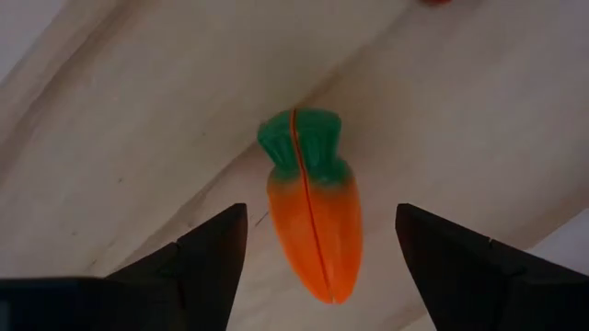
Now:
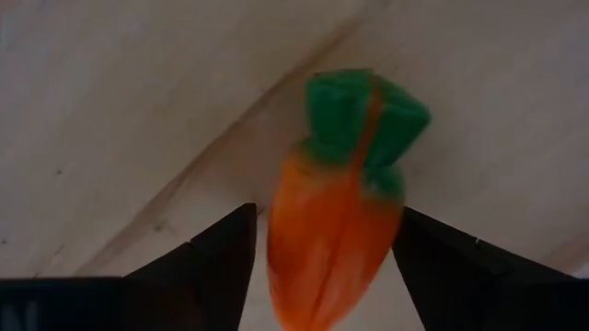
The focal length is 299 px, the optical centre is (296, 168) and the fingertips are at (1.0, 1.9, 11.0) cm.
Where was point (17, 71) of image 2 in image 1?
[99, 111]
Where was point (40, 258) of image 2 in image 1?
[98, 249]
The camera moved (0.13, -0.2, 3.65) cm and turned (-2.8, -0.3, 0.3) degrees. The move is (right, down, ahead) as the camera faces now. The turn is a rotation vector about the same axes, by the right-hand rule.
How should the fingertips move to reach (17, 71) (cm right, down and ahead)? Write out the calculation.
In image 1: (99, 111)
Lens distortion: small
With the camera's turn undone = (99, 111) rotated by (2.8, 0.3, -0.3) degrees = (99, 97)
Parallax in x = 99 - 17 = 82 px
Pixels from centre = 99 - 296 = -197 px
Depth = (focal length * move right - pixels from centre * move ahead) / parallax = (299 * 0.13 - (-197) * 3.65) / 82 = (38.87 - (-719.05)) / 82 = 757.92 / 82 = 9.2 cm
Right of the camera = (x - centre x) * depth / focal length = (17 - 296) * 9.2 / 299 = -8.6 cm
Down from the camera = (y - centre y) * depth / focal length = (71 - 168) * 9.2 / 299 = -3.0 cm
From the fingertips = (right, down, depth) - fingertips = (-8.6, -3.0, 9.2) - (1.0, 1.9, 11.0) = (-9.6, -4.9, -1.8) cm
Would the fingertips close on that exact spot? no
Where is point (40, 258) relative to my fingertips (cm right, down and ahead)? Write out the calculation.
In image 1: (98, 249)
Lens distortion: small
With the camera's turn undone = (98, 249) rotated by (2.8, 0.3, -0.3) degrees = (103, 234)
Parallax in x = 103 - 40 = 63 px
Pixels from centre = 103 - 296 = -193 px
Depth = (focal length * move right - pixels from centre * move ahead) / parallax = (299 * 0.13 - (-193) * 3.65) / 63 = (38.87 - (-704.45)) / 63 = 743.32 / 63 = 11.8 cm
Right of the camera = (x - centre x) * depth / focal length = (40 - 296) * 11.8 / 299 = -10.1 cm
Down from the camera = (y - centre y) * depth / focal length = (258 - 168) * 11.8 / 299 = 3.6 cm
From the fingertips = (right, down, depth) - fingertips = (-10.1, 3.6, 11.8) - (1.0, 1.9, 11.0) = (-11.1, 1.7, 0.8) cm
Would the fingertips close on that exact spot? no
